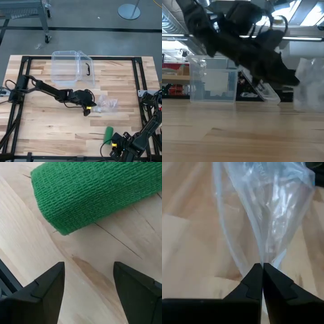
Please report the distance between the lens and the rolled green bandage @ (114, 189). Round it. Approx. 7 cm
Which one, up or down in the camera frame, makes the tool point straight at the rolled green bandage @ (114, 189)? Up
